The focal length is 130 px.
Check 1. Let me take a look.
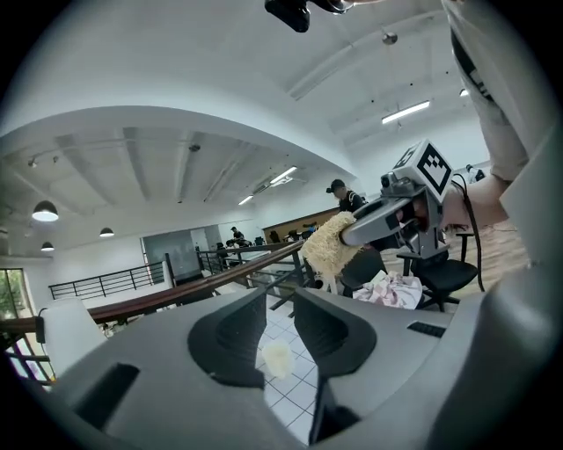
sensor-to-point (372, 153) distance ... 3.39 m
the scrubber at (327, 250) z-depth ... 0.17 m
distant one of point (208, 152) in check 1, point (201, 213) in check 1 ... Point (201, 213) in check 1
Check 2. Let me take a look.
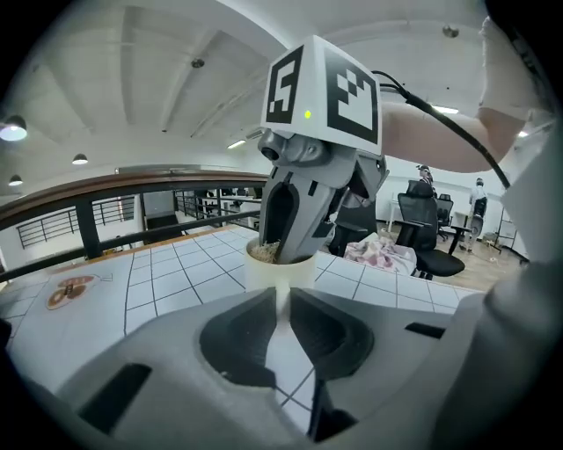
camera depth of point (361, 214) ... 1.08 m
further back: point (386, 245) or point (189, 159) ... Point (189, 159)
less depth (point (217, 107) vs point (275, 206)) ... Point (275, 206)
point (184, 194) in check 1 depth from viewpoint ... 4.93 m
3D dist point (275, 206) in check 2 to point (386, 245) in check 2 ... 1.18 m
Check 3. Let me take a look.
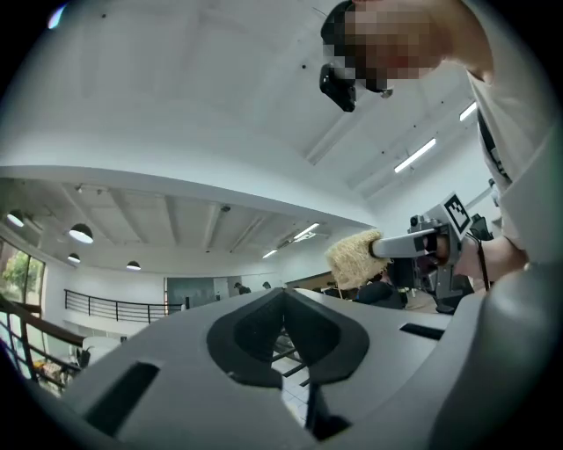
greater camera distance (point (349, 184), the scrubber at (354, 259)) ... Point (349, 184)
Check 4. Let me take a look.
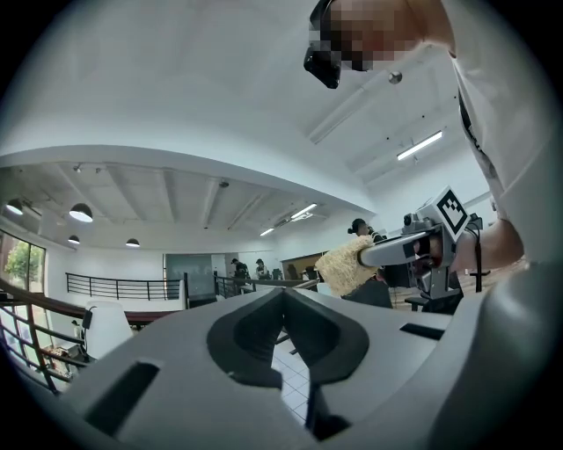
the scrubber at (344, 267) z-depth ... 0.17 m
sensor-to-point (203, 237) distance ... 5.87 m
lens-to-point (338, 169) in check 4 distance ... 2.74 m
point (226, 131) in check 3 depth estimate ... 1.58 m
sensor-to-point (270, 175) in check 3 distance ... 1.62 m
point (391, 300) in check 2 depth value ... 0.16 m
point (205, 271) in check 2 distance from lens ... 0.24 m
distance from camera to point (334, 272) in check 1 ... 0.17 m
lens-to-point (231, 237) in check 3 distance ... 5.52 m
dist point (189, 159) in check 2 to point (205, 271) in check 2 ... 6.57 m
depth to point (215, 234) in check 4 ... 6.27 m
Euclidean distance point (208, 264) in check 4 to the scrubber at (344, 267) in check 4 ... 7.29 m
